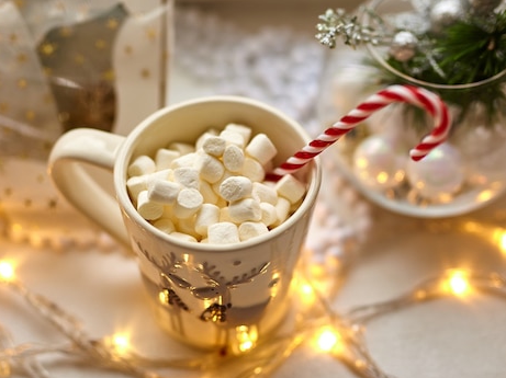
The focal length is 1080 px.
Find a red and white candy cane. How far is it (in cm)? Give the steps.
Location: (367, 112)
Edge pixels: (268, 175), (443, 103)
Size in the image = sqrt((443 - 268)**2 + (175 - 103)**2) = 189 px
Real size ~ 8.2 cm
Distance = focal length * real size / size in the image = 1080 * 8.2 / 189 = 46.9 cm
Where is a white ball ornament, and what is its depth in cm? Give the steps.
Location: (437, 173)
Edge pixels: (414, 187), (461, 159)
Size in the image = sqrt((461 - 414)**2 + (187 - 159)**2) = 55 px
Real size ~ 2.8 cm
Distance = focal length * real size / size in the image = 1080 * 2.8 / 55 = 55.0 cm
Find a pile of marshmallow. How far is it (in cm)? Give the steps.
Location: (213, 186)
Edge pixels: (127, 186), (305, 186)
Size in the image = 305 - 127 = 178 px
Real size ~ 7.9 cm
Distance = focal length * real size / size in the image = 1080 * 7.9 / 178 = 47.9 cm
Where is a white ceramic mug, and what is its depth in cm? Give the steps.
Location: (178, 265)
Edge pixels: (92, 129), (277, 324)
Size in the image = sqrt((277 - 92)**2 + (324 - 129)**2) = 269 px
Real size ~ 12.4 cm
Distance = focal length * real size / size in the image = 1080 * 12.4 / 269 = 49.8 cm
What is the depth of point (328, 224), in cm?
59.3
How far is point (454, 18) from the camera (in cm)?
52.6
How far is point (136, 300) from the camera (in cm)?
56.3
